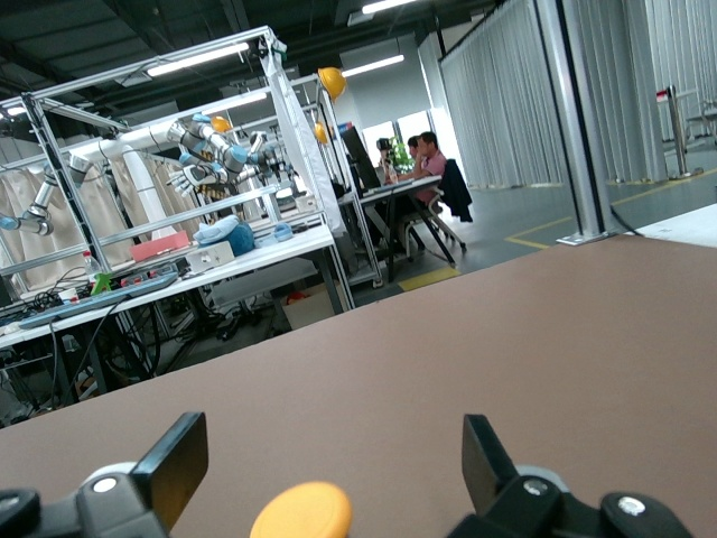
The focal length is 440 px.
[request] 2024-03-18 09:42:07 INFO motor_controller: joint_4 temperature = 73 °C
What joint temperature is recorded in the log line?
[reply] 73 °C
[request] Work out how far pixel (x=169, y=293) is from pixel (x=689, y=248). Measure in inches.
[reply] 63 in.
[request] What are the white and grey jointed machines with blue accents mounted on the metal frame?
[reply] Robotic arms
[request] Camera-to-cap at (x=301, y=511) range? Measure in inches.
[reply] 6 in.
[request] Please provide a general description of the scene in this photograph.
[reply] The photograph shows an indoor workshop or laboratory, seen at a tilt from above a plain brown surface, with two dark gripper fingers and a round yellow-orange object at the lower edge. On the left, white and grey robotic arms are mounted on a metal frame beside a cluttered white table. People are seated at a desk in the background, near bright windows and pale curtains.
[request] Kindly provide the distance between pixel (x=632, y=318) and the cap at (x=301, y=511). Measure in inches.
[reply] 14 in.
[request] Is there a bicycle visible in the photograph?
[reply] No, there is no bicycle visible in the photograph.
